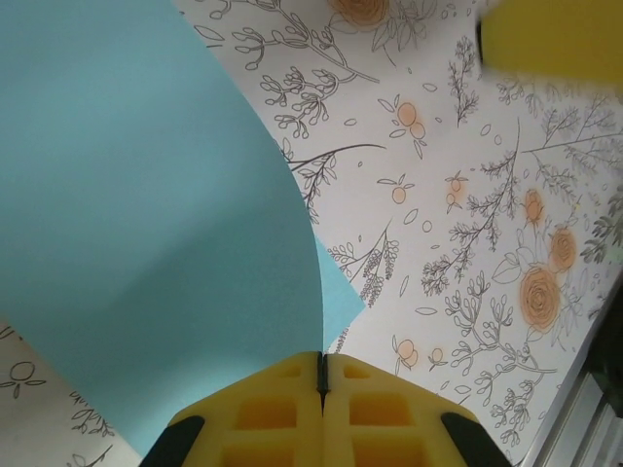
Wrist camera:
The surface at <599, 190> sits 27.1 cm from the camera.
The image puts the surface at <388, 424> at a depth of 7.1 cm.
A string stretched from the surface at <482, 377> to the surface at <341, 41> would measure 18.6 cm.
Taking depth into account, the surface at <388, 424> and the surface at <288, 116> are 12.6 cm apart.
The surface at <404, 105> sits 19.1 cm from the camera.
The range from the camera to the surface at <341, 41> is 17.6 cm.
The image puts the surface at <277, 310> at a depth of 15.0 cm.
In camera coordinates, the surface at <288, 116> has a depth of 16.0 cm.
